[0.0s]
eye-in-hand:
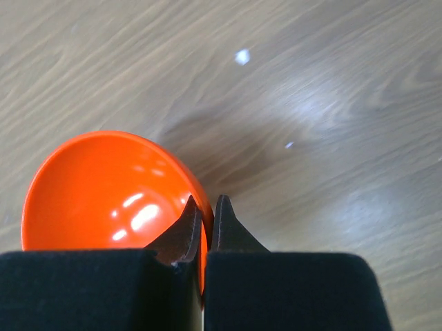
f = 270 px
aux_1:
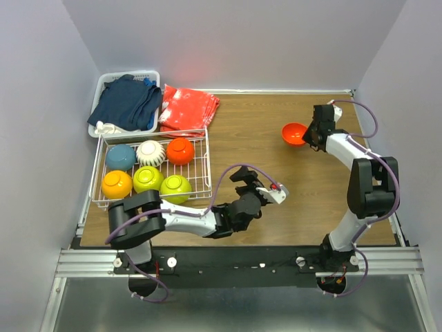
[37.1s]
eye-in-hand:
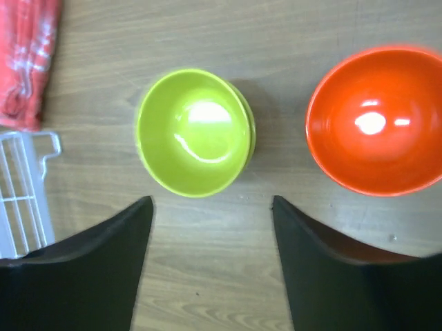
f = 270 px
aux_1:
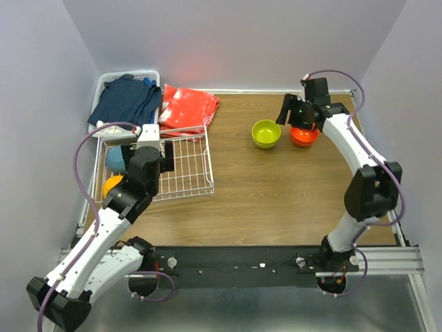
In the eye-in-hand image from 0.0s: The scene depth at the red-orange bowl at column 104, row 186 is 17cm.
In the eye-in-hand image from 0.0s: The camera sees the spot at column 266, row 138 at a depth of 20cm.
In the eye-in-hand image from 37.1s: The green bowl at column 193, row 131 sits 28cm from the camera.
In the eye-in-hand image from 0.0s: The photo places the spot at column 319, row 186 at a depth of 20cm.
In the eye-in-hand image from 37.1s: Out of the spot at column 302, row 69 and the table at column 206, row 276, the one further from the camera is the table at column 206, row 276.
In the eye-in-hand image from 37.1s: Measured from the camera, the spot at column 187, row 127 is 29cm away.
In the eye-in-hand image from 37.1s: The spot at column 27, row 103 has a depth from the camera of 35cm.
